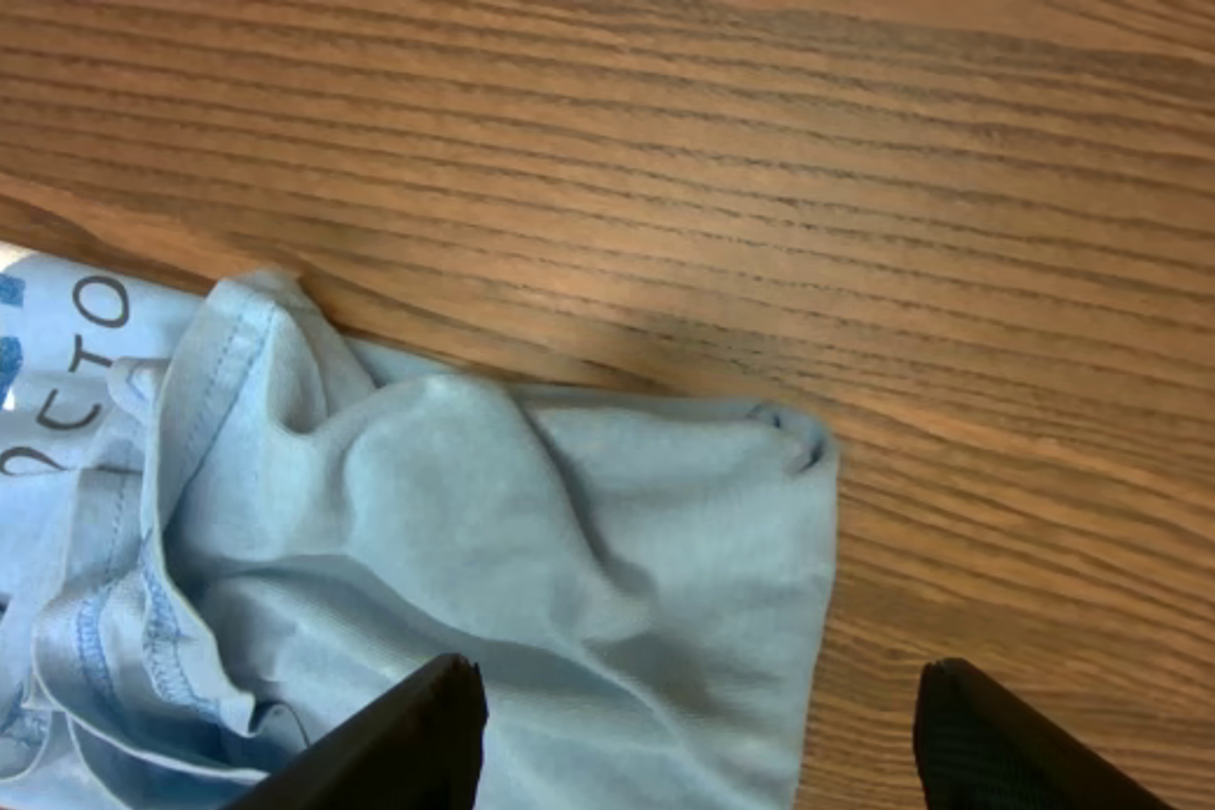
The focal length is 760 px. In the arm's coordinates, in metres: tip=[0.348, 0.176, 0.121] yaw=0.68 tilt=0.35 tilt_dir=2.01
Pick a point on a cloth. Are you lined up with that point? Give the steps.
Cloth: pixel (279, 511)
Spot straight below the gripper: (665, 523)
Error right in the picture ≈ -0.090 m
Error up in the picture ≈ 0.006 m
Picture right, in the arm's axes = (cos(yaw), sin(yaw)) = (cos(0.68), sin(0.68)) = (0.778, 0.629)
Picture up, in the arm's axes = (-sin(yaw), cos(yaw)) = (-0.629, 0.778)
Move = error right × picture right + error up × picture up = -0.090 × (0.778, 0.629) + 0.006 × (-0.629, 0.778) = (-0.074, -0.052) m
Goal = tip + move = (0.348, 0.176) + (-0.074, -0.052) = (0.274, 0.124) m
Length of the move = √((-0.074)² + (-0.052)²) = 0.090 m
Lined up (within 0.02 m)? 0.090 ≥ 0.02, so no
